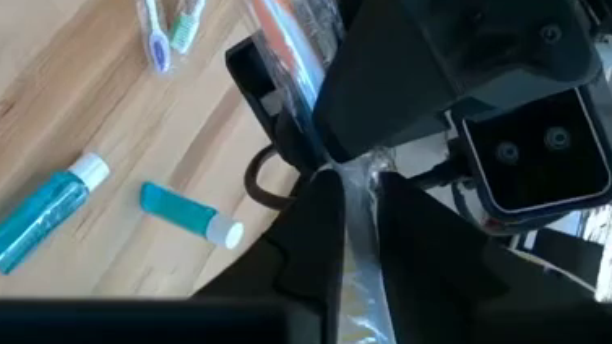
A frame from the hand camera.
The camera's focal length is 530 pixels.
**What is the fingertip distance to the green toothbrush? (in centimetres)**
That's about 34.0 centimetres.

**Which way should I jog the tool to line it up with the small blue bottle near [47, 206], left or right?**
That's left.

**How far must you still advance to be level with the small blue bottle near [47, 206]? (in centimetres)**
Approx. 19.7 centimetres.

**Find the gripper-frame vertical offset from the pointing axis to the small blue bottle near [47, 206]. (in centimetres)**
You need 12.6 centimetres down.

